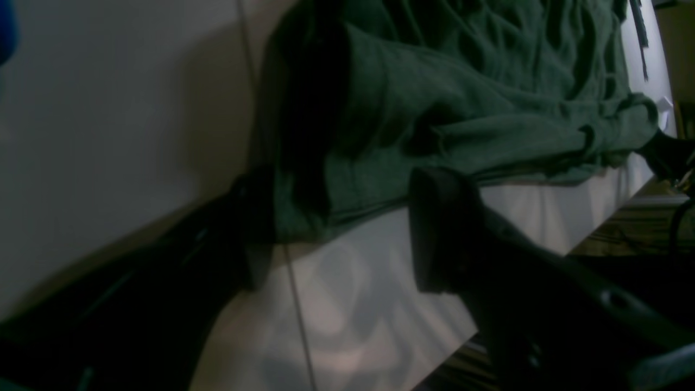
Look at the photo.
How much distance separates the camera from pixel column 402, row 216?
0.159 m

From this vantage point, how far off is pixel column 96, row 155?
0.086 m

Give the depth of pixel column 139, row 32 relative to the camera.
0.092 m

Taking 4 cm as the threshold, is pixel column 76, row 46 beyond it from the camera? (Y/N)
Y

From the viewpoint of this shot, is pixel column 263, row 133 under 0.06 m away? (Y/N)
N

